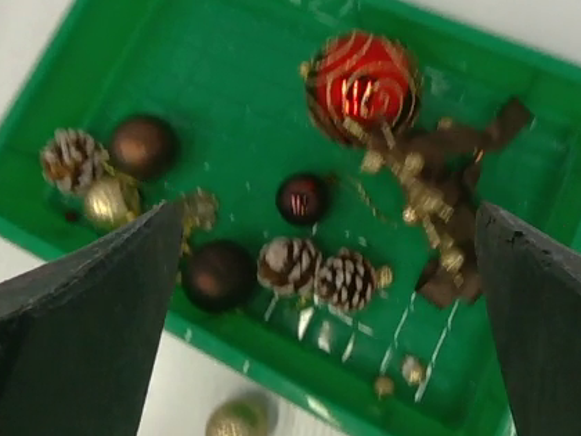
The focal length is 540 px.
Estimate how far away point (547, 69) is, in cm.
32.6
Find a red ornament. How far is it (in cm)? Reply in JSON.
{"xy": [361, 79], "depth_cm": 32.2}
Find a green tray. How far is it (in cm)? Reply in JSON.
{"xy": [192, 26], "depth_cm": 42.7}
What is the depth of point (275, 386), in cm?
30.0
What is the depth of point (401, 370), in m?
0.347
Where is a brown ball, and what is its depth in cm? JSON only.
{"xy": [143, 148], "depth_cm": 36.4}
